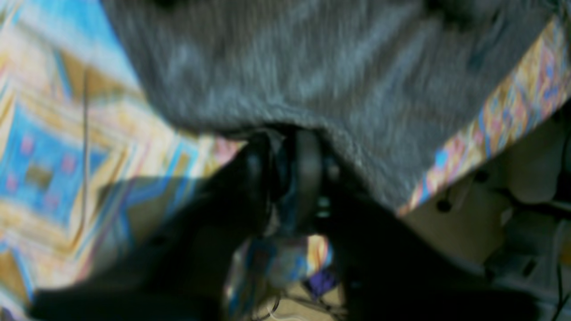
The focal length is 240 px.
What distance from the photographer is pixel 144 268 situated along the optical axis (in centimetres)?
5.2

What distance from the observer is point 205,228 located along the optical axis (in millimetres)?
65

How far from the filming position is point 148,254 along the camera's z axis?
0.183ft
